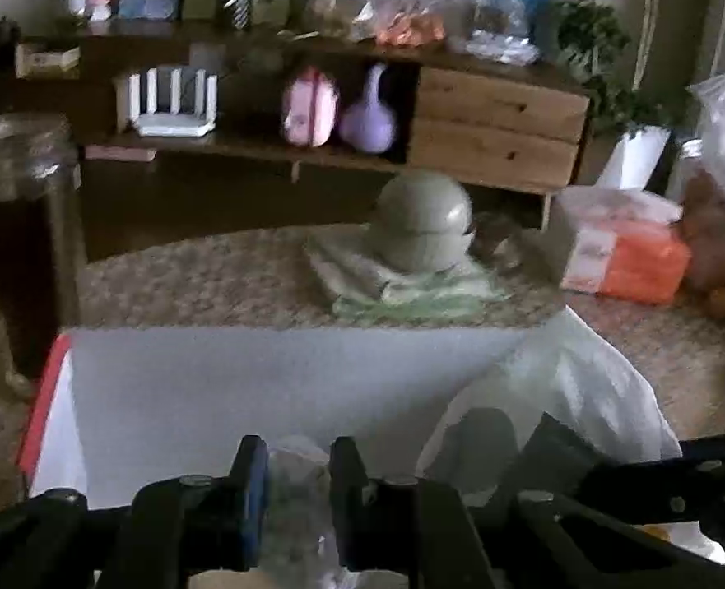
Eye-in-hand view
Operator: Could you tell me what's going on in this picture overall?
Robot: A black gripper is reaching into an open white box with clear and white plastic inside it. The box sits on a speckled tabletop, along with a rounded grey-green object on a folded cloth and an orange and white packet. Behind the table is a low wooden cabinet holding assorted items, with a leafy plant beside it.
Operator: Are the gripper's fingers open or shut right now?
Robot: Partly open
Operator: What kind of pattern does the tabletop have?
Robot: Speckled, like stone
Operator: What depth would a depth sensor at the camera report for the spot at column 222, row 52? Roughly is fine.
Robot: The spot at column 222, row 52 lies at roughly 1.8 meters from the camera.
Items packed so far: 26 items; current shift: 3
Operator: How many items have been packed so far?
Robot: 26 items
